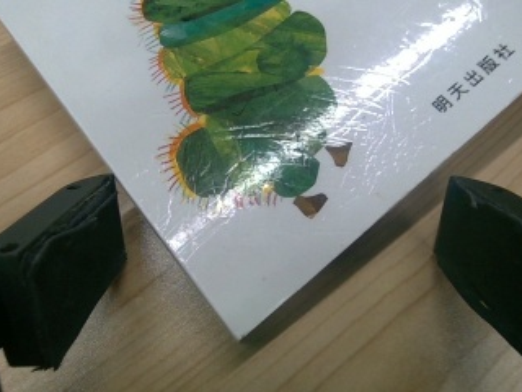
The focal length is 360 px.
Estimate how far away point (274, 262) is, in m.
0.079
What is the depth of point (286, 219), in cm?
8.1
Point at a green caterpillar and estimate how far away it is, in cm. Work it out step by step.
Position in the image: (242, 53)
Opposite edges: (185, 115), (331, 89)
Size in pixels = sqrt((331 - 185)**2 + (115 - 89)**2) = 148 px
Physical size ~ 3.8 cm
Depth = focal length * physical size / size in pixels = 360 * 3.8 / 148 = 9.2 cm
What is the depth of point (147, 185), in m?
0.082
